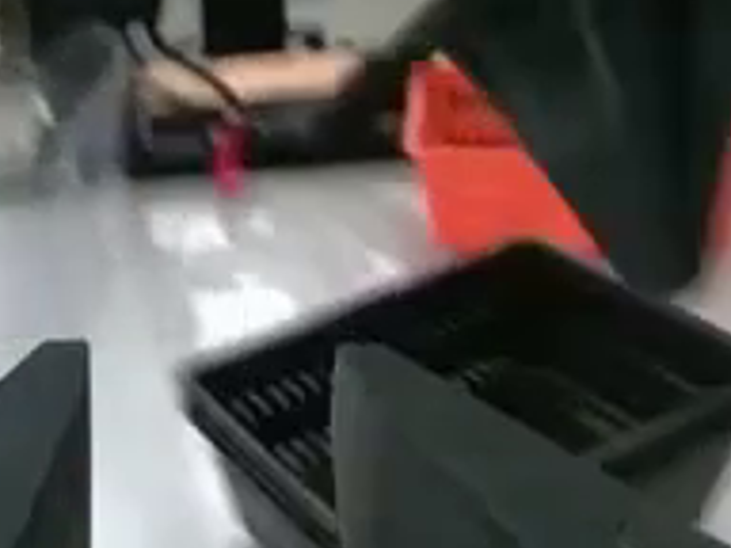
<question>Does the camera see point 226,245 at a greater distance than point 538,55?</question>
<answer>Yes</answer>
<question>How far is point 641,279 from where the picture was taken? Answer in millimetres. Tell me briefly.</question>
<answer>From the lens, point 641,279 is about 268 mm away.</answer>
<question>Depth of point 550,47 from the viewer? Answer in millimetres. Tell me briefly.</question>
<answer>The camera depth at point 550,47 is 268 mm.</answer>
<question>For point 310,382 and point 55,515, whose distance to the camera is larger? Use a full sentence.</question>
<answer>Between point 310,382 and point 55,515, the more distant from the lens is point 310,382.</answer>
<question>what is distance of point 668,390 to the camera
Answer in millimetres. Tell me briefly.</question>
<answer>The depth of point 668,390 is 446 mm.</answer>
